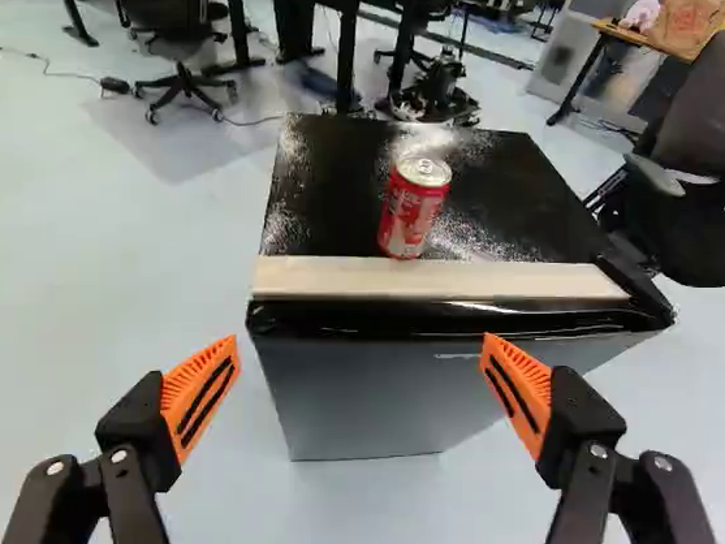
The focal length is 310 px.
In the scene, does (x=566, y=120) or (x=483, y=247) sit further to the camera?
(x=566, y=120)

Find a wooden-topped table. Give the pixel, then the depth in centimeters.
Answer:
(641, 37), 206.0 centimeters

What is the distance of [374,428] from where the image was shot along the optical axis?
2.019ft

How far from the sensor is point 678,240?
3.482 ft

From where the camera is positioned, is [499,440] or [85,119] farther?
[85,119]

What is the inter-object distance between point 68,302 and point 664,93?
162.66 inches

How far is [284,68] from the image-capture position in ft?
8.882

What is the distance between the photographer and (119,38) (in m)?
2.737

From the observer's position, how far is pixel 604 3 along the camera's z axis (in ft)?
7.813

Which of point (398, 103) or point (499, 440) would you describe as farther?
point (398, 103)

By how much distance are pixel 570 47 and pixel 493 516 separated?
352.4cm

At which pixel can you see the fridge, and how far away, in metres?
[387,371], 0.377 metres

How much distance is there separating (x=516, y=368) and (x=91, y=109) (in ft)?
9.025

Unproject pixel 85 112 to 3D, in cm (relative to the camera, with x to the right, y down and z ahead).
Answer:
(-174.0, -100.2, 190.5)

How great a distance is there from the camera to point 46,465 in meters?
0.099

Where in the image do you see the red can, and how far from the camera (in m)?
(413, 207), 0.295 m

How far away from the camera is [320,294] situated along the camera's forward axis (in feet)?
1.011

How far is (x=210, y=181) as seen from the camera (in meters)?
1.611

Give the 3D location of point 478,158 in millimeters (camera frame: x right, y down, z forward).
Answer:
(196, -193, 528)

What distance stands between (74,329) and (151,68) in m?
2.358

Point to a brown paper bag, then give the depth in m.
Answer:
(689, 17), 1.806 m

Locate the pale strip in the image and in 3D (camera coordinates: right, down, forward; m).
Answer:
(439,281), at (0.083, 0.011, 0.338)
